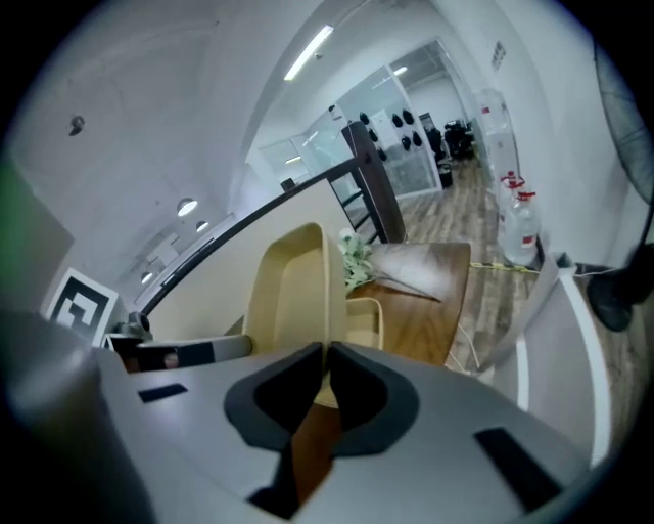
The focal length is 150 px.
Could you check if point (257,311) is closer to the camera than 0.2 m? Yes
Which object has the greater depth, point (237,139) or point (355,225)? Point (237,139)
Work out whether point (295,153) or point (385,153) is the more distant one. Point (295,153)
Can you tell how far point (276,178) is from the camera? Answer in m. 2.92 m
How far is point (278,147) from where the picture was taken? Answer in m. 3.03 m
